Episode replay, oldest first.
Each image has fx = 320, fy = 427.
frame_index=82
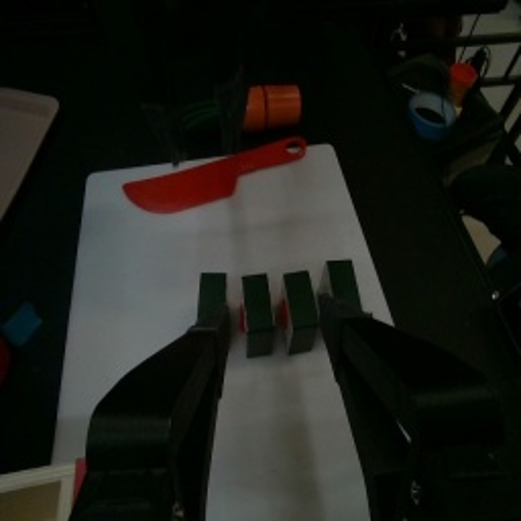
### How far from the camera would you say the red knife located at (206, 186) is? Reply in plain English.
The range from the camera to the red knife located at (206, 186) is 308 mm.

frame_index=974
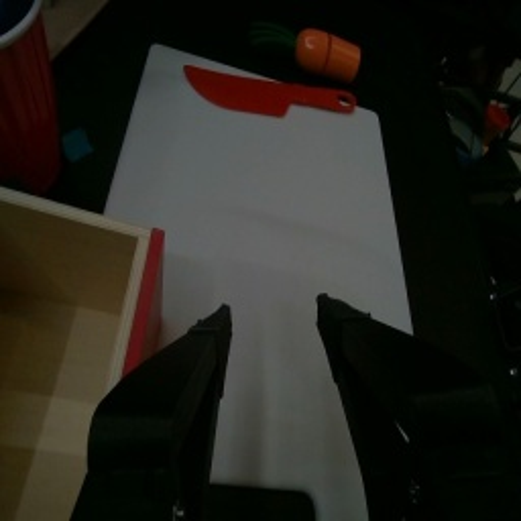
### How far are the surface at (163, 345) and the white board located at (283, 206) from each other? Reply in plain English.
The surface at (163, 345) and the white board located at (283, 206) are 137 mm apart.

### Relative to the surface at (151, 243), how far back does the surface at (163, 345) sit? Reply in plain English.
Relative to the surface at (151, 243), the surface at (163, 345) is further back by 70 mm.

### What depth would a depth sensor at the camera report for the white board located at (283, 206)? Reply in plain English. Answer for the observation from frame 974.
The distance from the camera to the white board located at (283, 206) is 283 mm.

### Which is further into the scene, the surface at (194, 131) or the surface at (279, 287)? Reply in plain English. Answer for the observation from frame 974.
When the surface at (194, 131) and the surface at (279, 287) are compared by camera distance, the farther is the surface at (194, 131).

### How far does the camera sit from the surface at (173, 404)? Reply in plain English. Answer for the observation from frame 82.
From where the picture was taken, the surface at (173, 404) is about 74 mm away.

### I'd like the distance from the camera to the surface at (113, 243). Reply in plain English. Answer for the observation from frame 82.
The depth of the surface at (113, 243) is 278 mm.

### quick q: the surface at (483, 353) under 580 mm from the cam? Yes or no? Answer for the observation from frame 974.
Yes.

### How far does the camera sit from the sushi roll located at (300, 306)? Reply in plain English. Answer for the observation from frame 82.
In camera coordinates, the sushi roll located at (300, 306) has a depth of 218 mm.

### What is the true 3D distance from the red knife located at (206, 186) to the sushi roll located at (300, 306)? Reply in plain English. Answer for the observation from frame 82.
Taking depth into account, the red knife located at (206, 186) and the sushi roll located at (300, 306) are 145 mm apart.

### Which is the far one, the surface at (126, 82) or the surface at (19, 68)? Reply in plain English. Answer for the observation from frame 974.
Checking the surface at (126, 82) against the surface at (19, 68), the farther from the camera turns out to be the surface at (126, 82).

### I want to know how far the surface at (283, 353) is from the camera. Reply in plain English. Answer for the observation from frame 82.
The range from the camera to the surface at (283, 353) is 244 mm.

